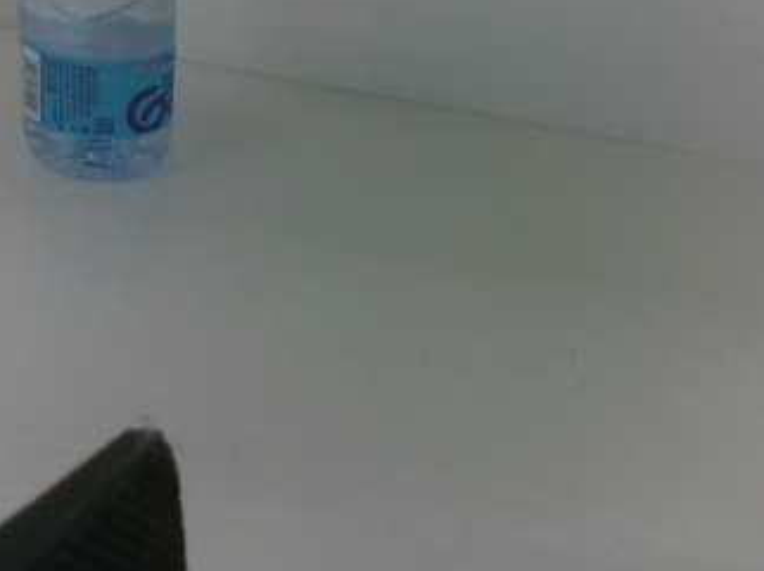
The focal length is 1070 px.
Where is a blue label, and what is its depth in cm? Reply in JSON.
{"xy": [86, 95], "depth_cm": 48.0}
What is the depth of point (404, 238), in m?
0.505
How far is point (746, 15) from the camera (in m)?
0.620
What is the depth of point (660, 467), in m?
0.398
